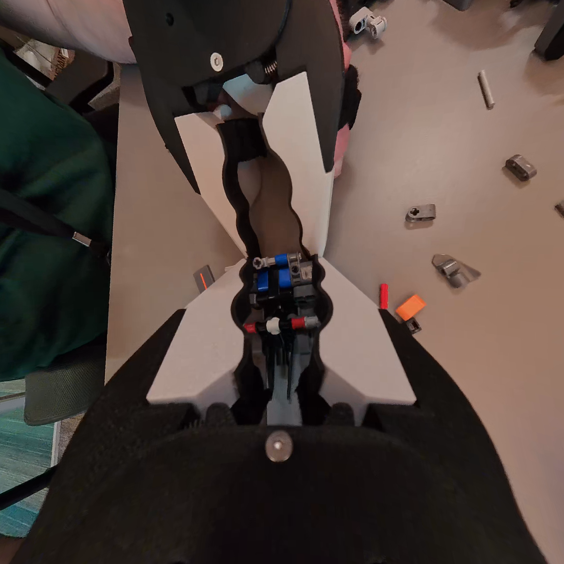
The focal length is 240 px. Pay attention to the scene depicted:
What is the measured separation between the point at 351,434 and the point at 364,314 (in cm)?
4.8

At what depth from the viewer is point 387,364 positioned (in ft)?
0.23

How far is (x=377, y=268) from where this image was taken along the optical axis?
0.15 m

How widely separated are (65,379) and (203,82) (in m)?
0.41

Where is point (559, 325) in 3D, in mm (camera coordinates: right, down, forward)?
(138, 22, 118)

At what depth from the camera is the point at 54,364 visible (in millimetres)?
343

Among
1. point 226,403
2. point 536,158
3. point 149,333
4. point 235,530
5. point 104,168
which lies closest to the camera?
point 235,530

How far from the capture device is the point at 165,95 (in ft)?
0.39

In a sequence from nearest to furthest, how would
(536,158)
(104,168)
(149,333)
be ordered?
(536,158) → (149,333) → (104,168)

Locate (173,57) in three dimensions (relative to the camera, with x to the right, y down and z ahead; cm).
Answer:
(-4.8, -10.0, 10.5)

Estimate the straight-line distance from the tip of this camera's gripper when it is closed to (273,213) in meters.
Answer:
0.05

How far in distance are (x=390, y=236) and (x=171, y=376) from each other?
0.14m

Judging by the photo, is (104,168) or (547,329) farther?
(104,168)

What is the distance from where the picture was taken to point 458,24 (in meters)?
0.15

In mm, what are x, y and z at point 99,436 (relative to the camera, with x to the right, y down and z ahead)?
(-42, 35, 54)

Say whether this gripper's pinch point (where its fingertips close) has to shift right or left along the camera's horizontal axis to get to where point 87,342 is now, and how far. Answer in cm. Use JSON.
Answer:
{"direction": "left", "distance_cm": 26.6}

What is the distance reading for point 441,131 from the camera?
0.15 m

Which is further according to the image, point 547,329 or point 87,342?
point 87,342

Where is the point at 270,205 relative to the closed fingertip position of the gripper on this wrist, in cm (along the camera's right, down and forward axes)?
(-1.0, -4.6, 3.6)

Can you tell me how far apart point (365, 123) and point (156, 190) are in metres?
0.20

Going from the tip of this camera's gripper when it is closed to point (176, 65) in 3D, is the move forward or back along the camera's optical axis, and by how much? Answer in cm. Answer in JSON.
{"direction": "back", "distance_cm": 4.6}

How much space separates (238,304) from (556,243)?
0.16 m

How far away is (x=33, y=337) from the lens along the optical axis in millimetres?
254

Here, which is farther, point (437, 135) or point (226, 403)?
point (437, 135)

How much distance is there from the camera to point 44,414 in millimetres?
333

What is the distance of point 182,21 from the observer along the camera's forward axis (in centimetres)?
9.7

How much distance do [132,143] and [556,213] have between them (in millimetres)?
360
